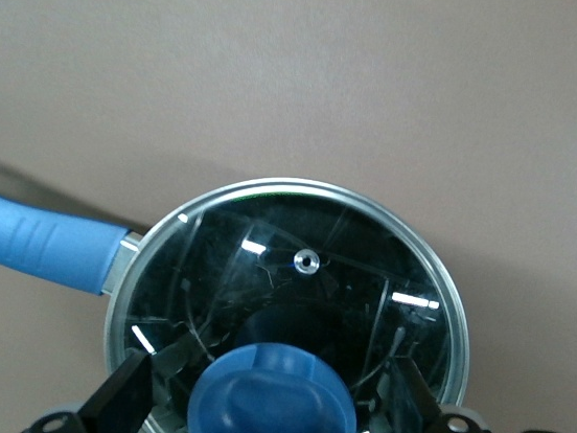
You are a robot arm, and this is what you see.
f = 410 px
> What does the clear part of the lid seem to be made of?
It seems to be made of glass.
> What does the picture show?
A pan with a blue handle and a clear, metal-rimmed lid with a blue knob sits on a plain, dull beige surface, with black gripper parts at the bottom edge.
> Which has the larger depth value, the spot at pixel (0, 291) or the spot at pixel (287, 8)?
spot at pixel (0, 291)
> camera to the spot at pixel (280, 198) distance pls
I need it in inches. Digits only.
7.3
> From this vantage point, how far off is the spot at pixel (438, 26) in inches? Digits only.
9.7
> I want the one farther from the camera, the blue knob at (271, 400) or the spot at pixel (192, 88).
spot at pixel (192, 88)
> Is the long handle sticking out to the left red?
No, it's blue.
